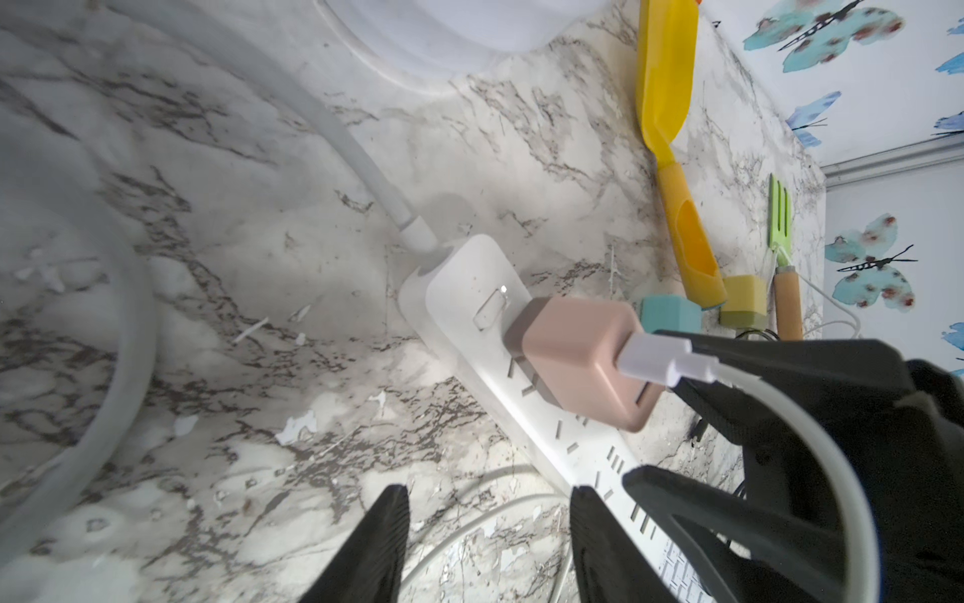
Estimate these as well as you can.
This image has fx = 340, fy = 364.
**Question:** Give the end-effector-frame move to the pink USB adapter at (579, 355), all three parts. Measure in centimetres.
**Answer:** Move 3.0cm right, 2.6cm up and 2.8cm forward.

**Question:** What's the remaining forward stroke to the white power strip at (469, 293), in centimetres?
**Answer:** 5.4cm or so.

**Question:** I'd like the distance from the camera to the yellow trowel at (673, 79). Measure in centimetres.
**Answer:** The depth is 23.5cm.

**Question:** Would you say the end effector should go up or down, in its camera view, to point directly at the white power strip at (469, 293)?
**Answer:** Nudge it up.

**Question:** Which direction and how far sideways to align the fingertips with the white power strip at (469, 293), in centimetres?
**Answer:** It's 0.6cm left.

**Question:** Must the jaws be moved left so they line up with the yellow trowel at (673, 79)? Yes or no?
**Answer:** no

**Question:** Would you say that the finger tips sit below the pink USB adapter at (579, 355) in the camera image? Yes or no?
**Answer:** Yes.

